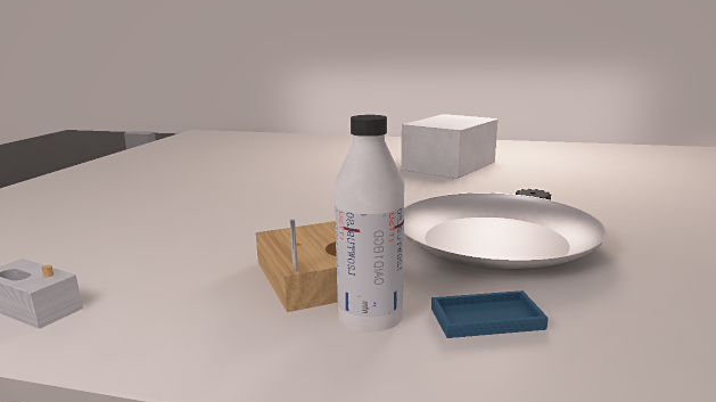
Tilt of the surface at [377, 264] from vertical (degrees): 0
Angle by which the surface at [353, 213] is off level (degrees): 89
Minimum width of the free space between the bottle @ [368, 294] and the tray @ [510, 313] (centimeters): 2.9
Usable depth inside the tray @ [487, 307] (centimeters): 0.8
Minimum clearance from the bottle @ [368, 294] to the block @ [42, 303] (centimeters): 24.8
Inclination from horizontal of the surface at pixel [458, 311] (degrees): 1
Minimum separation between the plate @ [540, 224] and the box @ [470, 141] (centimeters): 19.0
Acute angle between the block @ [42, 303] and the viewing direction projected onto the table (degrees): 60
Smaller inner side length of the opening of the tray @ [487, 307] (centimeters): 4.6
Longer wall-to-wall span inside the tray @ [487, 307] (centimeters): 8.2
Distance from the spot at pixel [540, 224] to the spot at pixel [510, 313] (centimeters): 25.9
